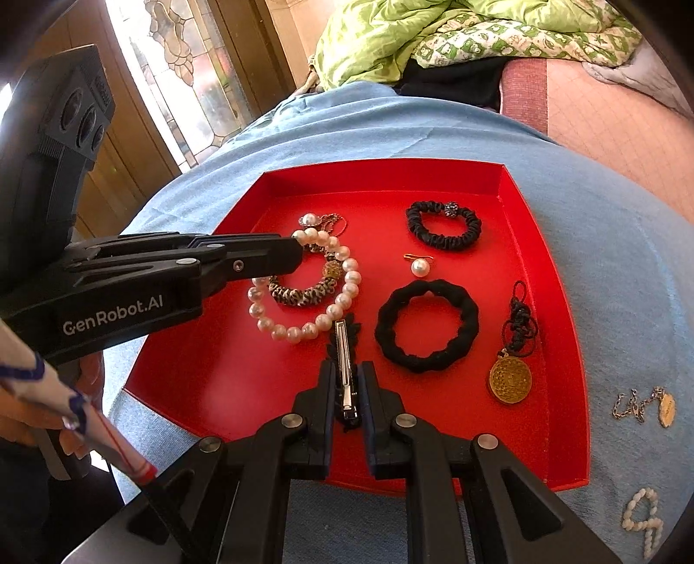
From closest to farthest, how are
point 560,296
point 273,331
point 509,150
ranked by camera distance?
point 560,296
point 273,331
point 509,150

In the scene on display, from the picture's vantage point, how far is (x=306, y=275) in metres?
0.183

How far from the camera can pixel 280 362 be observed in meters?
0.146

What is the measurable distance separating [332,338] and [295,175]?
0.178 meters

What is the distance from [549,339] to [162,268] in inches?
6.71

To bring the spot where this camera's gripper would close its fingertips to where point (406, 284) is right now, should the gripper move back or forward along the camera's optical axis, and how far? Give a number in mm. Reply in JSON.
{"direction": "forward", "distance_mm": 33}

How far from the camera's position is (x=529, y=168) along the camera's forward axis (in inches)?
9.10

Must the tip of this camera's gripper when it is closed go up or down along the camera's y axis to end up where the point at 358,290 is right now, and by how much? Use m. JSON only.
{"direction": "up", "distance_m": 0.043}

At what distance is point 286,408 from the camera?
129 millimetres

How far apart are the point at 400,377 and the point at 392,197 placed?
164mm

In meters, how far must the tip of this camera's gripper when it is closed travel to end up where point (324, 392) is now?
0.034

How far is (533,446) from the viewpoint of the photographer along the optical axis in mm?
87

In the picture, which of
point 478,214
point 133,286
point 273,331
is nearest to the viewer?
point 133,286

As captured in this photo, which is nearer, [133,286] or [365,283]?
[133,286]

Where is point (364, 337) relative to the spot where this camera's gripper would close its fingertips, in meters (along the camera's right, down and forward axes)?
(0.011, -0.016, 0.016)

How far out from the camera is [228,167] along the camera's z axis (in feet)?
1.169

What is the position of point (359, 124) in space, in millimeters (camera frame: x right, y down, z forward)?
(29, -286, 367)

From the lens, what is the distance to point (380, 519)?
8.6cm

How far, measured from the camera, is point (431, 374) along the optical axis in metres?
0.124

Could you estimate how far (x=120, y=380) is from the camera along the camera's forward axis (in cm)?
16.5

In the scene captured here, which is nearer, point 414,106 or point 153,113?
point 414,106

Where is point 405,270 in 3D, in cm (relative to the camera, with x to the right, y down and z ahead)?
(4.1, -1.9, 17.0)

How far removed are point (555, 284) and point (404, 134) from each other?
1.029 feet

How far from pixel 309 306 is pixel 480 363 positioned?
4.17 inches

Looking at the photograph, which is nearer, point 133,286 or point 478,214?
point 133,286

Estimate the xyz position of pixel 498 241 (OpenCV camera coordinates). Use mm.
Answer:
(115, -43, 169)
